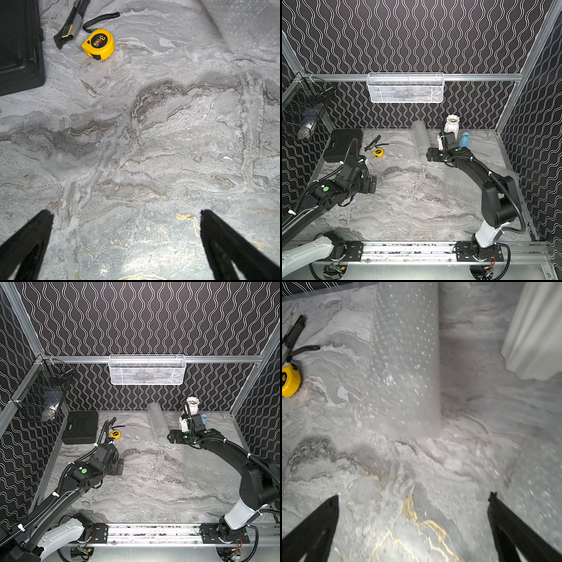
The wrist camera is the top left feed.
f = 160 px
**Question:** In the photo, does the yellow tape measure located at <98, 44> appear to the left of the hand? True or false?
**Answer:** true

**Question:** Shift the hand to face the utility knife located at <71, 23>: how much over and up or down?
**Answer:** 0.122 m left, 0.133 m up

**Question:** Project the fingertip-to-utility knife located at <71, 23> vector onto the approach axis: how long is it?
**Answer:** 0.343 m

**Question:** Along the gripper's forward direction, how far do the fingertips have left to the yellow tape measure located at <98, 44>?
**Answer:** 0.300 m

